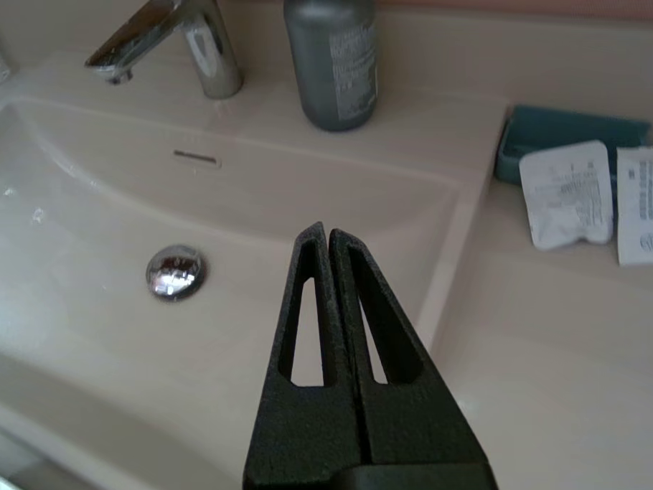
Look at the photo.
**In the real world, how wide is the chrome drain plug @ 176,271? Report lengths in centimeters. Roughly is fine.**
7cm

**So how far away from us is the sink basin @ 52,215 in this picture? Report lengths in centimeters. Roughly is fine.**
60cm

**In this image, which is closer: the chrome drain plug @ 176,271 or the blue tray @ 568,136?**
the blue tray

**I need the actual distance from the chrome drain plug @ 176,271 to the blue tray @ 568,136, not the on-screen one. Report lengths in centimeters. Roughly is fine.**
42cm

